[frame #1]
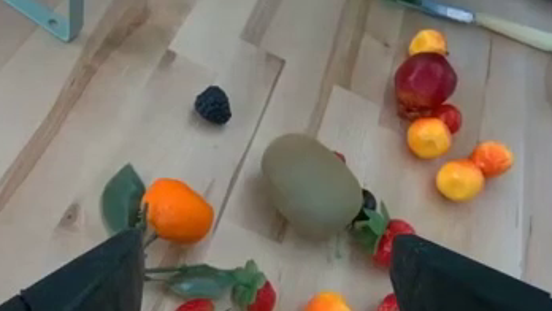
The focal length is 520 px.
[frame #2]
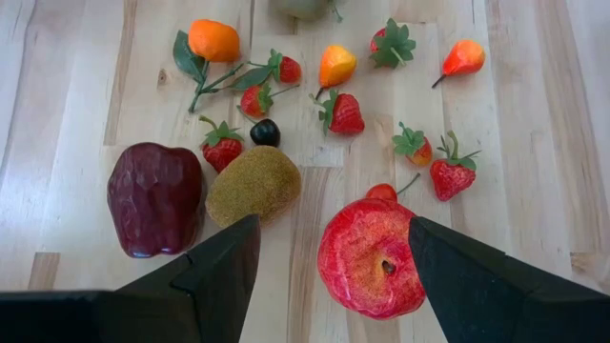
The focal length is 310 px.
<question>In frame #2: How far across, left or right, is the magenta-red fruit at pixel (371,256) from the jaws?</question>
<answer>right: 28 mm</answer>
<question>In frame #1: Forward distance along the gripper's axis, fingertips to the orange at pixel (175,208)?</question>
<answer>~164 mm</answer>
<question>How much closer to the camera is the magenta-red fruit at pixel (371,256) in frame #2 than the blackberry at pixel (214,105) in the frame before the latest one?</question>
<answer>173 mm</answer>
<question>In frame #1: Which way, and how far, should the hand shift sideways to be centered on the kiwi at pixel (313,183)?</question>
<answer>right: 45 mm</answer>
